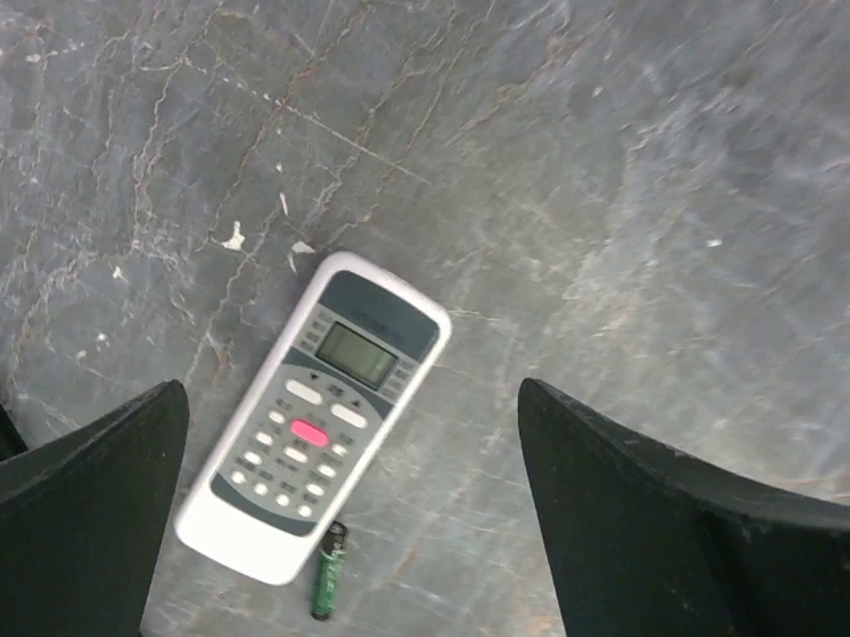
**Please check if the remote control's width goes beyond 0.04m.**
Yes.

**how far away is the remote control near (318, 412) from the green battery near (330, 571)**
0.079m.

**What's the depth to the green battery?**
0.243m.

